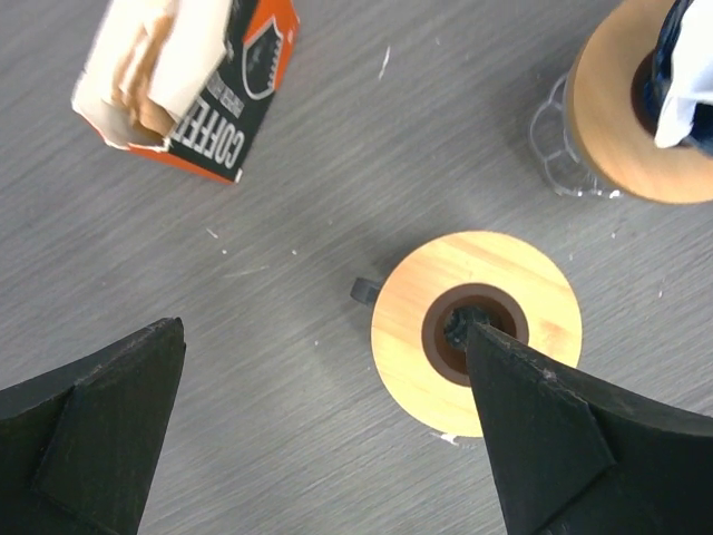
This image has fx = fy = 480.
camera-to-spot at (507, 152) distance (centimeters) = 36.7
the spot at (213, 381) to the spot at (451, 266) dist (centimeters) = 22.1
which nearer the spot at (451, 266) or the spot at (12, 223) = spot at (451, 266)
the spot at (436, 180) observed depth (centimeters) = 37.0
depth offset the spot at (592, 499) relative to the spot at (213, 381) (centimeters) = -30.5
